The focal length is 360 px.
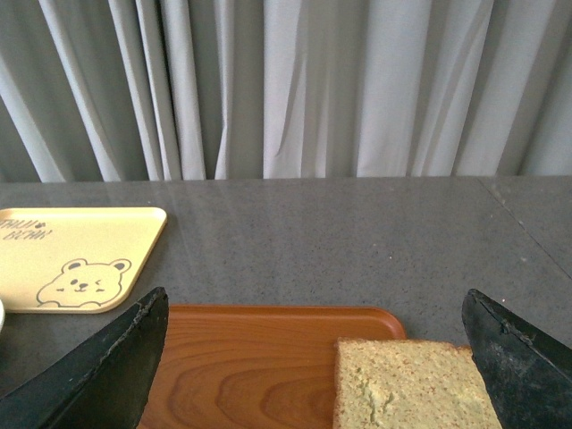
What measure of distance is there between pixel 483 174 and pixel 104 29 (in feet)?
2.416

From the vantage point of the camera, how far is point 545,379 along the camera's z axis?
0.235ft

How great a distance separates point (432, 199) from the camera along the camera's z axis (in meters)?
0.640

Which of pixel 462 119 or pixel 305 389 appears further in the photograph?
pixel 462 119

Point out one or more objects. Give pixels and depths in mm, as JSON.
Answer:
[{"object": "wooden tray", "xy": [241, 367], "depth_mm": 357}]

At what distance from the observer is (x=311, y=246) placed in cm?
52.9

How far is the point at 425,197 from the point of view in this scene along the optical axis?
650 millimetres

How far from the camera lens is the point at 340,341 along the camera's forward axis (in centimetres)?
37.0

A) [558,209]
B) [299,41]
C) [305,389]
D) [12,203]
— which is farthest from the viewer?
[12,203]

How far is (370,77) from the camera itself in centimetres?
59.3

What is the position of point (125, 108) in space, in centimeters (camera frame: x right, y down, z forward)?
(-30.1, -20.7, 66.3)

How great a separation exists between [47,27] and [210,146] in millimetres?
324

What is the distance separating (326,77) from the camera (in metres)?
0.594

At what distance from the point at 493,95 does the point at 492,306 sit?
2.102ft

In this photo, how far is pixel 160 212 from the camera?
59.5 centimetres

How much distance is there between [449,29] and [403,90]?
10.5cm

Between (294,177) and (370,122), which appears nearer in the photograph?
(370,122)

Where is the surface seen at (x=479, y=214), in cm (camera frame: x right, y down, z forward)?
(32.4, -0.7, 59.4)
